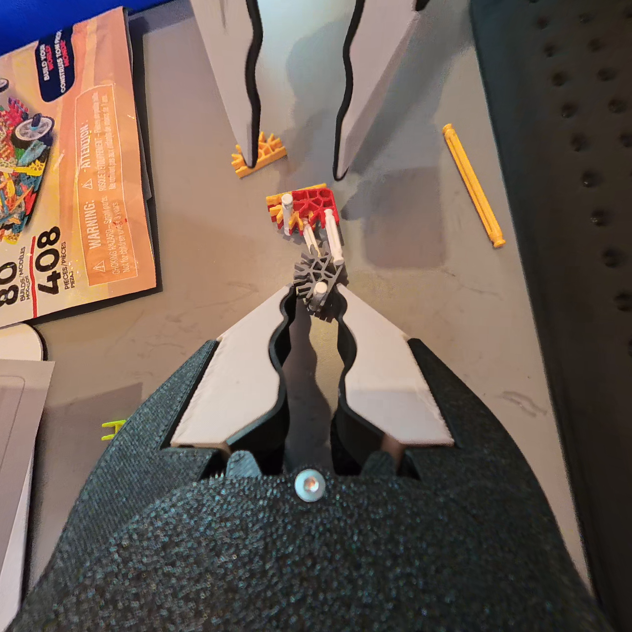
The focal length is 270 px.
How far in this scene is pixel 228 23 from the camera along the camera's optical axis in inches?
3.79

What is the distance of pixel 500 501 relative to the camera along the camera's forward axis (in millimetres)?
52

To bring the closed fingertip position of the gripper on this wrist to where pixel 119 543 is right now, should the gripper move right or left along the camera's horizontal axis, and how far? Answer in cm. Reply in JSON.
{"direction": "left", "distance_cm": 3.3}

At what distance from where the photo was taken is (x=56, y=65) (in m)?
0.21

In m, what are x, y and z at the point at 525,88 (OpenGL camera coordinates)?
(0.123, 0.133, -0.155)

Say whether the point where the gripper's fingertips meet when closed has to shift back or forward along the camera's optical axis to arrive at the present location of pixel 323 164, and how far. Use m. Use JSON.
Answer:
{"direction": "forward", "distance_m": 0.029}

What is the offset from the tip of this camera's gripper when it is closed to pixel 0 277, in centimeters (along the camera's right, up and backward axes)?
(-21.9, 1.1, -3.2)

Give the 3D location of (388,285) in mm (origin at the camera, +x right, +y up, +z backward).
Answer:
(44, 18, -159)

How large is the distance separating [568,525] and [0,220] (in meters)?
0.40

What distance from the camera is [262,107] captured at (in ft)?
0.65

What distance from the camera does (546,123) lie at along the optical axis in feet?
0.48

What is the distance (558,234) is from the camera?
138 mm

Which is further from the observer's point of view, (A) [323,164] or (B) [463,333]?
(A) [323,164]

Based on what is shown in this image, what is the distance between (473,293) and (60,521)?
27.3 cm

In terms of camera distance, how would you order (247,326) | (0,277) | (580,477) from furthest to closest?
1. (0,277)
2. (580,477)
3. (247,326)

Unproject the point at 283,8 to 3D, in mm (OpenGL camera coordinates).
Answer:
(-26, 247, -213)

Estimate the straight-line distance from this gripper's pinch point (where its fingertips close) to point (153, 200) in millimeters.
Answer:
141

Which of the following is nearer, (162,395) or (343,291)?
(162,395)

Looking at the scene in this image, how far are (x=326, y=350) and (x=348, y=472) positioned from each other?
0.07 metres

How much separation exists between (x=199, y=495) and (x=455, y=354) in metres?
0.14

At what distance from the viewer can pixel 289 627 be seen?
0.04 m

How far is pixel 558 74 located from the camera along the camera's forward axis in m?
0.15

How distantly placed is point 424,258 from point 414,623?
0.508ft

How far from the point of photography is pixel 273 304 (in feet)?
0.38

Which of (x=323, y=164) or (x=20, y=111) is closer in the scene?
(x=323, y=164)

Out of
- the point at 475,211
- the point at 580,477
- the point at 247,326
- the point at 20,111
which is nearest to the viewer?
the point at 247,326
